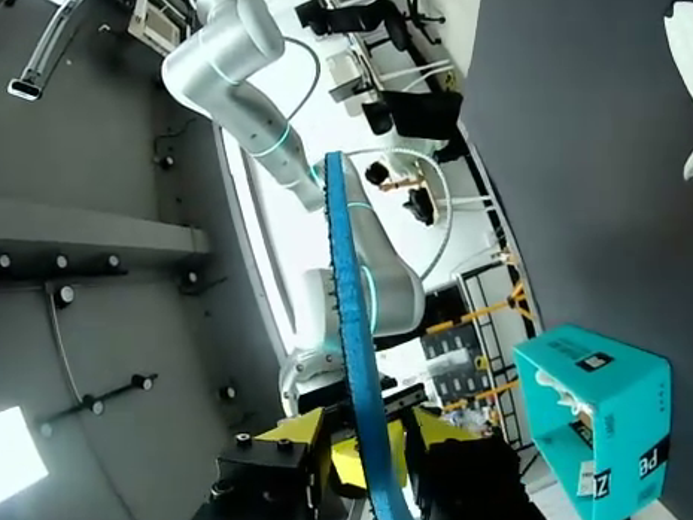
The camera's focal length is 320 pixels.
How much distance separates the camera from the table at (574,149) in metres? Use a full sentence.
From where the picture was taken, the table at (574,149) is about 0.39 meters away.
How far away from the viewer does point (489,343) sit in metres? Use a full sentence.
The depth of point (489,343) is 2.99 meters.
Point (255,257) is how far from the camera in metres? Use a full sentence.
The photo places point (255,257) at a depth of 3.17 meters.
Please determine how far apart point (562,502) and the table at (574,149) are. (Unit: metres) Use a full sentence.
Between point (562,502) and the table at (574,149), the distance is 3.26 meters.
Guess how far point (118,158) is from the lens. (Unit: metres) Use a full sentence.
From where the picture was taken, point (118,158) is about 2.48 meters away.
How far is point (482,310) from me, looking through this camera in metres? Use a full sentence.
From the look of it, point (482,310) is 2.27 meters from the camera.
